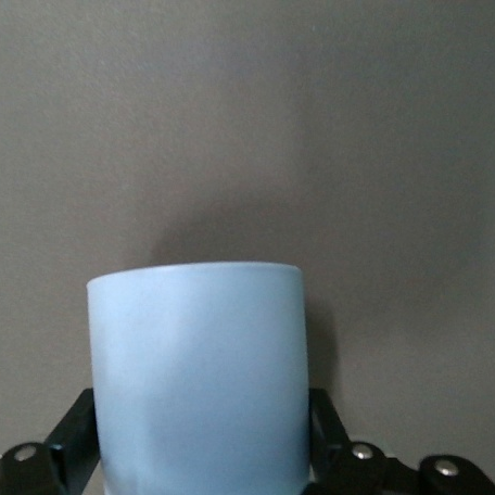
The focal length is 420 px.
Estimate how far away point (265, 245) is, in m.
0.185
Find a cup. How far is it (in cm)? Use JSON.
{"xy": [199, 344], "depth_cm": 11.4}
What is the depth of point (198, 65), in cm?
18.5
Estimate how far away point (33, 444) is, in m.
0.116
